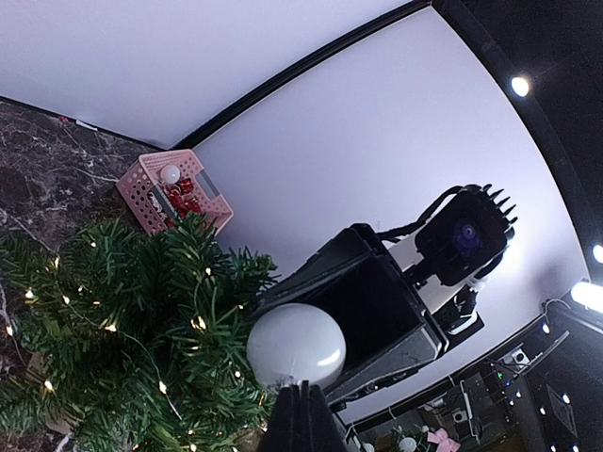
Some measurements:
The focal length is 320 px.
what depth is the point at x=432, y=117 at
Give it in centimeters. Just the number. 81.1
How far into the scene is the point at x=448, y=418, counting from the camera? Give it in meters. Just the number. 0.779
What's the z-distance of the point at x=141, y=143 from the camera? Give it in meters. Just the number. 0.783
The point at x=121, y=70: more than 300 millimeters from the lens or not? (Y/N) Y
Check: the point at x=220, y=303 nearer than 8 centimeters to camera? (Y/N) N
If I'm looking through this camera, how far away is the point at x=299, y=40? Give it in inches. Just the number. 30.0
